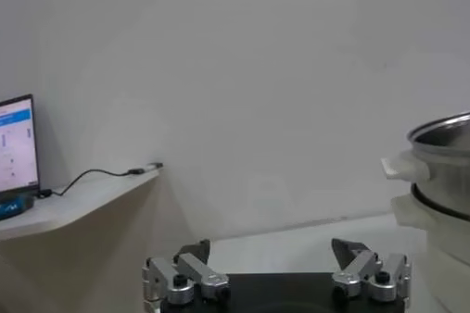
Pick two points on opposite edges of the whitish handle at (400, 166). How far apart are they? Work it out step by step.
Actual size ≈ 5.0 cm
Endpoints: (383, 166), (427, 166)
Apparent size = 427 - 383 = 44 px
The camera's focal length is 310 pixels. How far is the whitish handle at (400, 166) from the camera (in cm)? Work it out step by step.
Distance from the camera = focal length * actual size / apparent size = 310 * 5.0 / 44 = 35.2 cm
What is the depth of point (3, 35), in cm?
76.2
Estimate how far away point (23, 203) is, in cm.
54.5
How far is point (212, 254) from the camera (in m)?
0.721
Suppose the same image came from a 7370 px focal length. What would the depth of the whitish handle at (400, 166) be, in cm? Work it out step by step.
Distance from the camera = focal length * actual size / apparent size = 7370 * 5.0 / 44 = 837.5 cm
